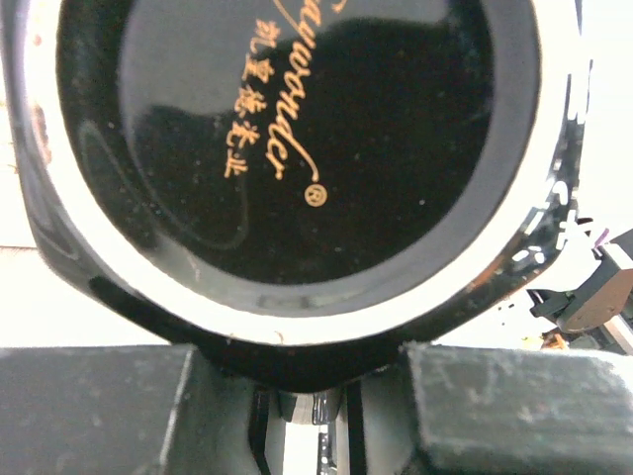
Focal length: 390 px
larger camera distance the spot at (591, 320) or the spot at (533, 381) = the spot at (591, 320)
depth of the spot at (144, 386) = 3 cm
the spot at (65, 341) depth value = 38 cm
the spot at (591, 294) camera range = 38 cm
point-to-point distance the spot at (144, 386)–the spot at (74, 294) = 45 cm
